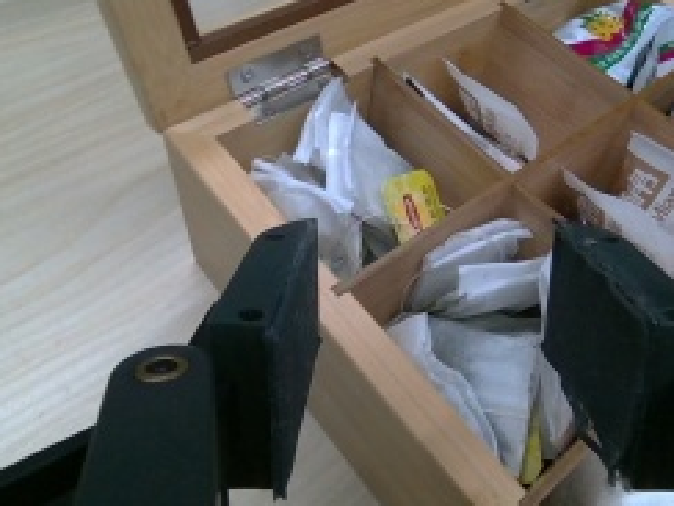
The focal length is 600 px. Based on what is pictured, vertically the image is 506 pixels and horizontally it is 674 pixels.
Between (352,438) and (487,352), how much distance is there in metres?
0.05

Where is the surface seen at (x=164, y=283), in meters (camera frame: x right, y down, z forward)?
(-0.070, 0.012, 0.252)

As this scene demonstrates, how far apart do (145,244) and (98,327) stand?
41 millimetres

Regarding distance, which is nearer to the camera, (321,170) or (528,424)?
(528,424)

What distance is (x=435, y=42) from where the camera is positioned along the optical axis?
232mm

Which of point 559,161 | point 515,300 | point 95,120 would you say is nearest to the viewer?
point 515,300

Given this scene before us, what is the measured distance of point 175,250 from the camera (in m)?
0.26

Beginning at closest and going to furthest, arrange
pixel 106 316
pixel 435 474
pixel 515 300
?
pixel 435 474 < pixel 515 300 < pixel 106 316

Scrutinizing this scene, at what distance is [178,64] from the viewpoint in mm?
193

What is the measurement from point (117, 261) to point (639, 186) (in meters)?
0.21

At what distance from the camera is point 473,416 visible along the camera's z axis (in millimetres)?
161

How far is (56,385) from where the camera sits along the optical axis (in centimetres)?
22.7

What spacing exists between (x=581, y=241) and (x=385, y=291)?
0.291 feet

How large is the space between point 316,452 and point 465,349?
0.07 meters

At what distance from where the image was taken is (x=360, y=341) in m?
0.16

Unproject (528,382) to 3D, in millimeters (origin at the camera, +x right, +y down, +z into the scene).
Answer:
(54, 37, 166)

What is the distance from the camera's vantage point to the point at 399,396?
149mm

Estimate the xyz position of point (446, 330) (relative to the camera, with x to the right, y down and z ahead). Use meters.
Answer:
(0.034, 0.024, 0.181)

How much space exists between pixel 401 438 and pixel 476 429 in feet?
0.07

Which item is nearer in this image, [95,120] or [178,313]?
[178,313]

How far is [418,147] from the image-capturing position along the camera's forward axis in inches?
8.68

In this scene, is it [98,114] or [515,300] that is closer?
[515,300]

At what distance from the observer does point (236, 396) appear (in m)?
0.08
